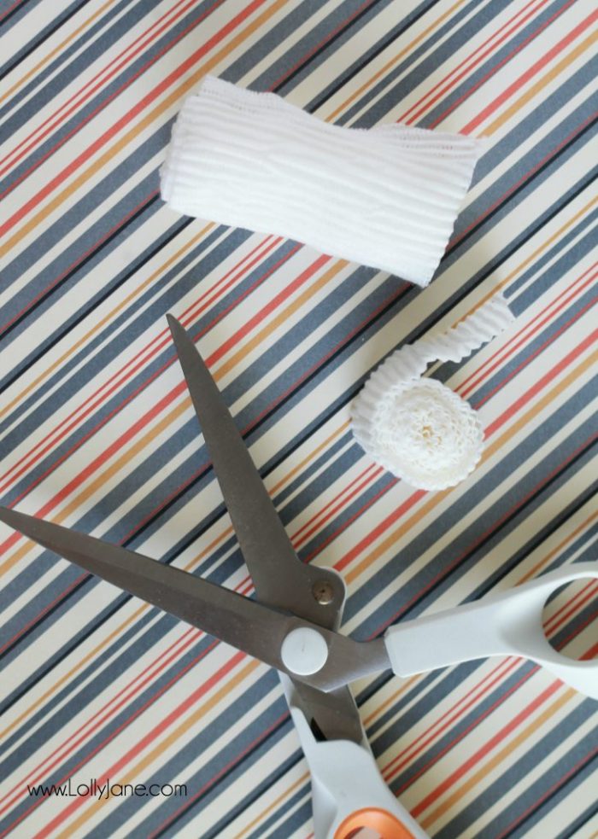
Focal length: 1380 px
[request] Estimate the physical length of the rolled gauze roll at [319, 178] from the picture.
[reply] Around 8.2 centimetres long.
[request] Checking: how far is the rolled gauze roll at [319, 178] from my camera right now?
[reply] Looks like 38.4 centimetres.
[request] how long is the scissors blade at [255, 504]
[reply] 9.6 centimetres.
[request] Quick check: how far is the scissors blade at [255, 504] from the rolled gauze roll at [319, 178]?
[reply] About 9.3 centimetres apart.
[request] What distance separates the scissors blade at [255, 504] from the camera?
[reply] 38.7 centimetres from the camera.
